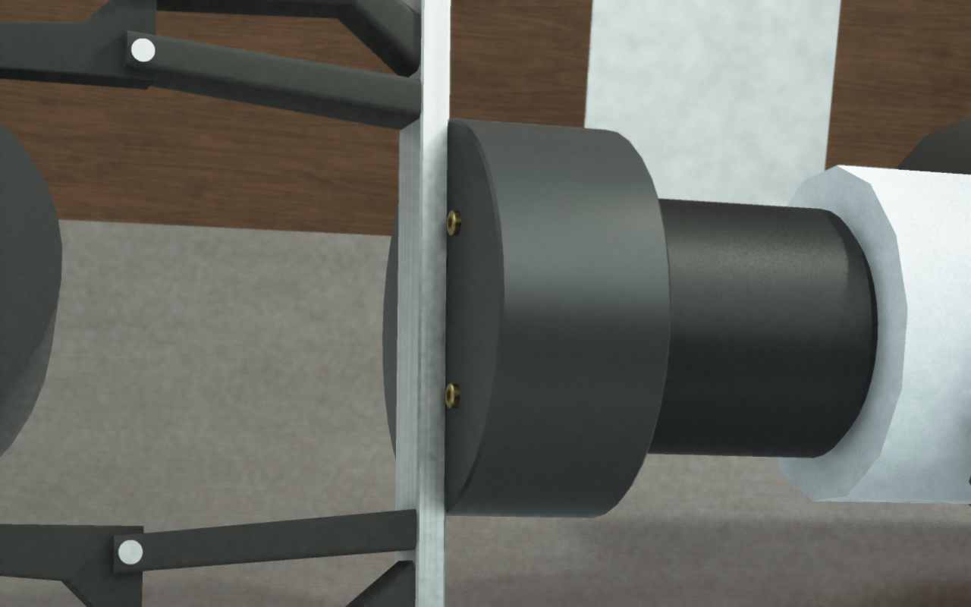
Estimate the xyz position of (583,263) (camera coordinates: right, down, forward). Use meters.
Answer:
(0.018, -0.007, 0.427)

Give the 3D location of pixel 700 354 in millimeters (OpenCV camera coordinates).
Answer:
(42, 10, 448)

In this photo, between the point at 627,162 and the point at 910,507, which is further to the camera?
the point at 910,507

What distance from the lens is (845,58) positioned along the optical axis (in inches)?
157.94

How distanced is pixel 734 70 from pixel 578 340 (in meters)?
3.185

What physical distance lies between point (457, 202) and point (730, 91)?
3.166 meters

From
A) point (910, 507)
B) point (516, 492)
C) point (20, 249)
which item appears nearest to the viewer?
point (20, 249)

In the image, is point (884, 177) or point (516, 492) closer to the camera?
point (516, 492)

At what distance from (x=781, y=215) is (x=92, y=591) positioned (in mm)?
159

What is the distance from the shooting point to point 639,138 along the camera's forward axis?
359.3cm

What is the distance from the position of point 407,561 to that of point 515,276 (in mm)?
65

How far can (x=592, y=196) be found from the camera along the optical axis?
434 millimetres

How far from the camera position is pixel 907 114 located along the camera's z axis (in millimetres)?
4019

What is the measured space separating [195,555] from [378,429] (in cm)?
20.0

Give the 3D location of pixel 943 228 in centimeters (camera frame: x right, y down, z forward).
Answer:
(9.3, -1.5, 46.3)

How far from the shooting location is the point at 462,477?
43.7cm

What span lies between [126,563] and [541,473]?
0.263ft

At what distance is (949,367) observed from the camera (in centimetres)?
45.5

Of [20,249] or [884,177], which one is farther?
[884,177]

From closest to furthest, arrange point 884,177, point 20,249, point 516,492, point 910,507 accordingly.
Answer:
point 20,249
point 516,492
point 884,177
point 910,507

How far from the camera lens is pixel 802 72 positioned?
356.7 cm

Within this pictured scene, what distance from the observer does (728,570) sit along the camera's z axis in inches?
21.31

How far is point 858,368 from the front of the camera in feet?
1.506
